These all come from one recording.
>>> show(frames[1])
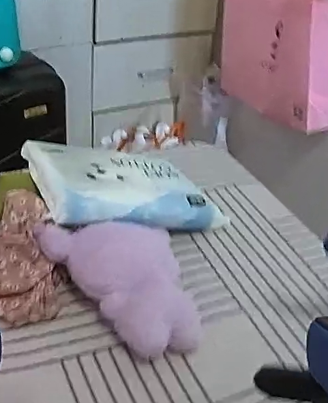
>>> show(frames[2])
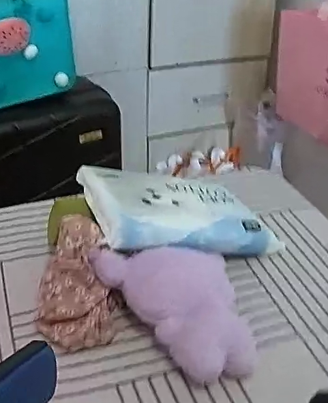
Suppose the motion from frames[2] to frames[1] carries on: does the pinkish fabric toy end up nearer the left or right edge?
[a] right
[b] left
[b]

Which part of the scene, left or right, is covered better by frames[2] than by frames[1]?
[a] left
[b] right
[a]

